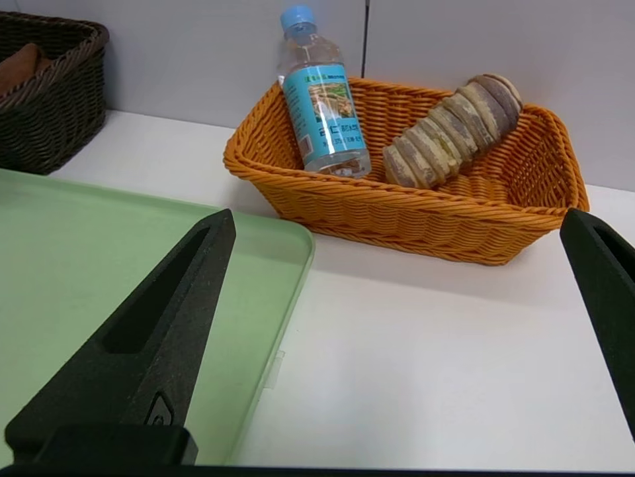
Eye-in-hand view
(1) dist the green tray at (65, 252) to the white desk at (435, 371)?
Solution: 33.0 cm
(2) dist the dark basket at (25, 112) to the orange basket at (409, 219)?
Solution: 35.7 cm
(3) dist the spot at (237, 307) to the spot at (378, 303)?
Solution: 11.4 cm
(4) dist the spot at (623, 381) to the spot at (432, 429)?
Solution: 21.3 cm
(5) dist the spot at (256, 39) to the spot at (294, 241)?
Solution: 23.2 cm
